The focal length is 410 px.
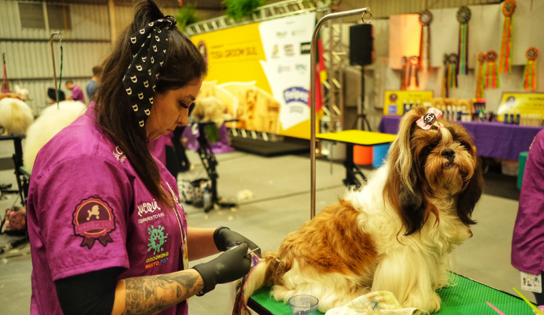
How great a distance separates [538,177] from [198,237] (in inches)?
68.5

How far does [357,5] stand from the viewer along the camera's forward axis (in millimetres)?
10852

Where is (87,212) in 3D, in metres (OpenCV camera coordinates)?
(-0.42, 0.13, 0.92)

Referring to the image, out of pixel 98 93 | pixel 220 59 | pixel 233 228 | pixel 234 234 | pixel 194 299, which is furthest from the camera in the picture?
pixel 220 59

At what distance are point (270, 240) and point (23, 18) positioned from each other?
50.6ft

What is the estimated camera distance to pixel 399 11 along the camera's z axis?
9.91 metres

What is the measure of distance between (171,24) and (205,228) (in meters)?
0.85

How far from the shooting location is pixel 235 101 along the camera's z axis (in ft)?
35.4

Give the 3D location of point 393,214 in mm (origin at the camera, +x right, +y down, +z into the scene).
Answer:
(501, 236, 1677)

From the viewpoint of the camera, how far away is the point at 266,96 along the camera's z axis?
9578mm

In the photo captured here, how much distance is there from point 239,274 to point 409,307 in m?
0.79

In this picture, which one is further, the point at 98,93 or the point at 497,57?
the point at 497,57

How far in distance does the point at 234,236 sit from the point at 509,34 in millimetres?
7305

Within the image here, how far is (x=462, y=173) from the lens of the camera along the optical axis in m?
1.61

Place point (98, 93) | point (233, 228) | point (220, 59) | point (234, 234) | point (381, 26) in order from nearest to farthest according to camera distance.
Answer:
1. point (98, 93)
2. point (234, 234)
3. point (233, 228)
4. point (381, 26)
5. point (220, 59)

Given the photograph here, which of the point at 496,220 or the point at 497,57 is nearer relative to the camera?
the point at 496,220

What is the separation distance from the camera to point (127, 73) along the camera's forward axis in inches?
41.3

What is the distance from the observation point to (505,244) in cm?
427

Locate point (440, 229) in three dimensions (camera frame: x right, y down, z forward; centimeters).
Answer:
(69, 30, 167)

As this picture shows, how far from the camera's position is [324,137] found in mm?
4910

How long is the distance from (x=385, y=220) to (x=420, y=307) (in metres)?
0.38

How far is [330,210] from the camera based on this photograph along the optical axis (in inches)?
75.3

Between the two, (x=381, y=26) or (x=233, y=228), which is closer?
(x=233, y=228)
